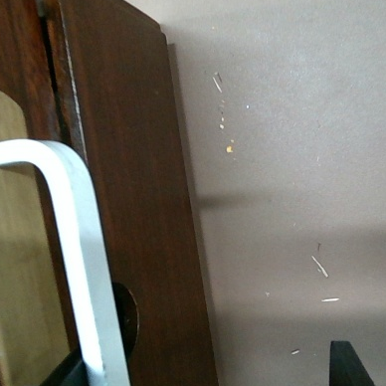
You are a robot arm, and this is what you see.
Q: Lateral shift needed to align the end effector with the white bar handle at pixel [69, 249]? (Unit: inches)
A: Left by 1.7 inches.
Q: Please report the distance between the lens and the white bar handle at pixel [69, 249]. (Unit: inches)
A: 4.8 inches.
